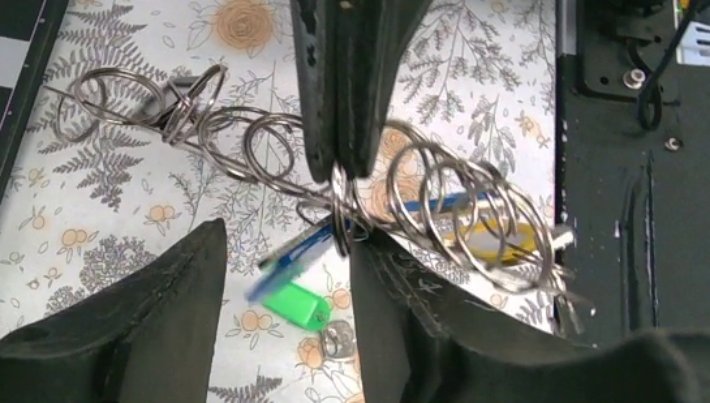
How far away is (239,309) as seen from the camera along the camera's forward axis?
0.362 meters

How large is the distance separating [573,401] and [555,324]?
1.234ft

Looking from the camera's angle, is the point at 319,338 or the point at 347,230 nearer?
the point at 347,230

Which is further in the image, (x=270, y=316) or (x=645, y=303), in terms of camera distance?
(x=645, y=303)

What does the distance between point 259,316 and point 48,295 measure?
13.8 centimetres

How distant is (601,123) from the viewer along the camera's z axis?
1.387 ft

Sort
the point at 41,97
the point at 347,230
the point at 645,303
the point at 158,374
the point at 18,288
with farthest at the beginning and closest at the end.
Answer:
the point at 645,303, the point at 41,97, the point at 18,288, the point at 347,230, the point at 158,374

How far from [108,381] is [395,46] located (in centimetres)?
7.8

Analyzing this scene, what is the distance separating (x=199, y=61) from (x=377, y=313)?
33.7 centimetres

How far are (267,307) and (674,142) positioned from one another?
1.017 ft

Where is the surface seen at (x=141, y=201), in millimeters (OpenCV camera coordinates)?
(-145, 0, 367)

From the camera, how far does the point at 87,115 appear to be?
0.375 m

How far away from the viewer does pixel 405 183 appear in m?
0.394

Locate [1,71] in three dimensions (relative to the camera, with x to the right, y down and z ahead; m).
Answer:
(-0.242, -0.089, 0.352)

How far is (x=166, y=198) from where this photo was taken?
1.214 ft

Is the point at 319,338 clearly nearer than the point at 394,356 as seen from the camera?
No

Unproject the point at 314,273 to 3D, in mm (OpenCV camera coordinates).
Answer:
(-28, 47, 373)

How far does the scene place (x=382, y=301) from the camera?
99 mm

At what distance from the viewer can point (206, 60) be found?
39.5cm

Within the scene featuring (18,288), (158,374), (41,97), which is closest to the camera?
(158,374)

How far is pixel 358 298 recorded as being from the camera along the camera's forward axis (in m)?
0.125

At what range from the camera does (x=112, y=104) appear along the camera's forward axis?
1.244 ft

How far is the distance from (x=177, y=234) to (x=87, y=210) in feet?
0.209
